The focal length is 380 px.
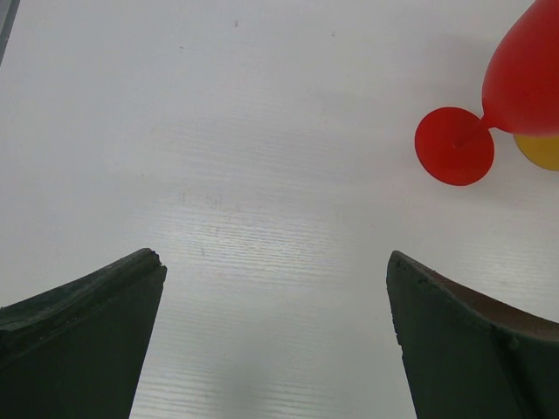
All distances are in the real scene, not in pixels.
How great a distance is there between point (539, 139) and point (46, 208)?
1.430 ft

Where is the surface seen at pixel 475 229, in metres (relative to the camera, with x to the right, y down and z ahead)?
(0.171, 0.017, 0.326)

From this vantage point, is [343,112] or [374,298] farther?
[343,112]

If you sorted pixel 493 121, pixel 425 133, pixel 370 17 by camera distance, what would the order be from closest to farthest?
pixel 493 121, pixel 425 133, pixel 370 17

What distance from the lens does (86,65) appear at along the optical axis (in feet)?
1.105

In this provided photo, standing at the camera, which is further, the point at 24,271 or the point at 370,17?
the point at 370,17

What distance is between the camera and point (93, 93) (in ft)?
1.087

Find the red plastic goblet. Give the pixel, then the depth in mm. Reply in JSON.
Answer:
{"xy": [555, 70], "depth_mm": 186}

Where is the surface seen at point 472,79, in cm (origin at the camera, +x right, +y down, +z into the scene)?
(18.4, -12.3, 35.6)

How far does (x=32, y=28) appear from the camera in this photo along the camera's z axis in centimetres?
34.1

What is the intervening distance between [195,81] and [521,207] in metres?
0.312

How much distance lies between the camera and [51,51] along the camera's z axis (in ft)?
1.108

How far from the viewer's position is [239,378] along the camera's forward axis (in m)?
0.289

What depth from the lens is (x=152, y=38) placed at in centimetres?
34.6

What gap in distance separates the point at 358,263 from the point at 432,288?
21.5cm

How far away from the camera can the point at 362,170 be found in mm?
331

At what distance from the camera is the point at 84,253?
30.2cm

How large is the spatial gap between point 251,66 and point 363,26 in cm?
11.6
